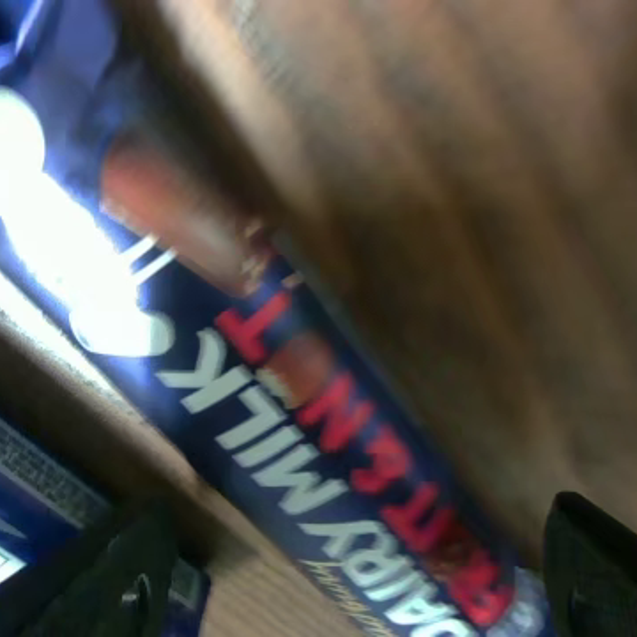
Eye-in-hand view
<question>how much to nudge the hand left or right for the blue packet at (32, 124)
Give it in inches. Answer in a sentence.</question>
<answer>Laterally, the blue packet at (32, 124) lies away from the gripper tips by 1.3 inches left.</answer>
